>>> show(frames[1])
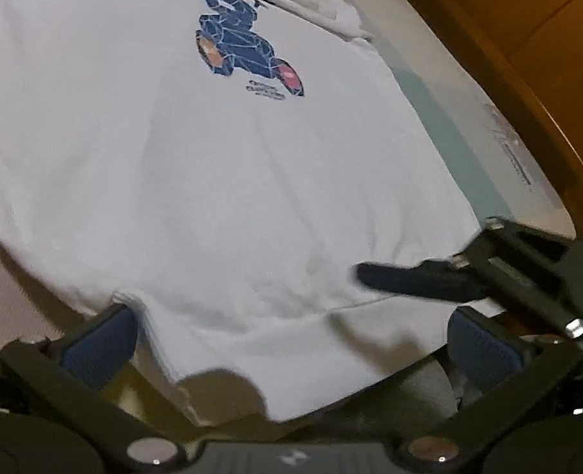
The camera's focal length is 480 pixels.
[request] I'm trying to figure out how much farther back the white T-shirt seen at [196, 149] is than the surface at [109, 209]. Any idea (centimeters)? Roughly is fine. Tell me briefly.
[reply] Just about 6 cm.
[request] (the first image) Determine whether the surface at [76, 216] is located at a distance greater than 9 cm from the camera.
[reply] yes
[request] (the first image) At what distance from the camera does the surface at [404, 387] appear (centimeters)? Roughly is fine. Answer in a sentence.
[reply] That's 27 cm.
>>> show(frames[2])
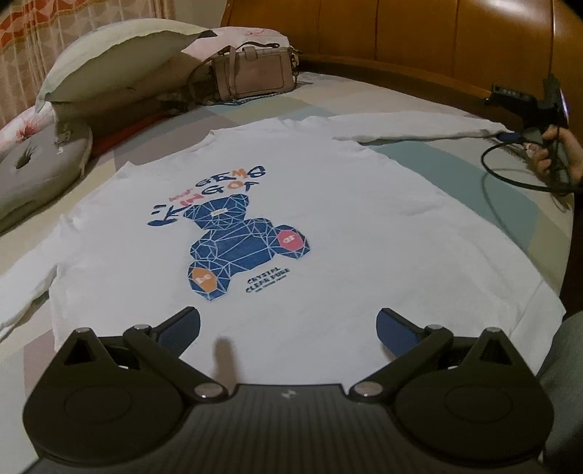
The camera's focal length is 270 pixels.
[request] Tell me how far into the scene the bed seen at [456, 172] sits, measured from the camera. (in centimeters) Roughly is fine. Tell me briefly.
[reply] 30 cm, roughly.
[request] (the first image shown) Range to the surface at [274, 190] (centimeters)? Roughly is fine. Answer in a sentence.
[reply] The depth is 27 cm.
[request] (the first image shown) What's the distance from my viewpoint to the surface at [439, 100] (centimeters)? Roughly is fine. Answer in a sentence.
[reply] It's roughly 60 cm from the lens.
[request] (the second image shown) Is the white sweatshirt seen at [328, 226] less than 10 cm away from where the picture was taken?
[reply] no
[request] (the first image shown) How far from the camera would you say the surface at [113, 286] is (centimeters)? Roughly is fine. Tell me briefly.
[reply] Roughly 18 cm from the viewpoint.
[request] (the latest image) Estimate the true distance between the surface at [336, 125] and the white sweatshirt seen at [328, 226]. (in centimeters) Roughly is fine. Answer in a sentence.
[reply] I get 26 cm.
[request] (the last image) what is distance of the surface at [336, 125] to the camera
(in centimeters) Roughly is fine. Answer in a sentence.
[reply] The depth is 41 cm.
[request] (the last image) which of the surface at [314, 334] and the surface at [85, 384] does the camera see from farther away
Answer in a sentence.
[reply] The surface at [314, 334] is the more distant one.
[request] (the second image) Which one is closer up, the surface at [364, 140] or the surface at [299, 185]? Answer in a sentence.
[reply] The surface at [299, 185] sits closer.
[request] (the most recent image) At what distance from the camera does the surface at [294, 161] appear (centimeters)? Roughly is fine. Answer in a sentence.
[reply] I'd estimate 33 cm.
